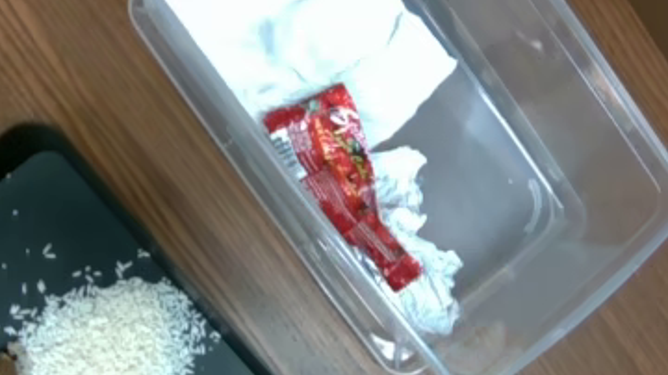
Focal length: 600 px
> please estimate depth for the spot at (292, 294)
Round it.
It's roughly 41cm from the lens.
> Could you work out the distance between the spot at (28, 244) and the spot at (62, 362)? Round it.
That's roughly 8cm.
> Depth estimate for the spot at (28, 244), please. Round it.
Roughly 36cm.
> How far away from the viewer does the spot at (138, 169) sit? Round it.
Estimated at 39cm.
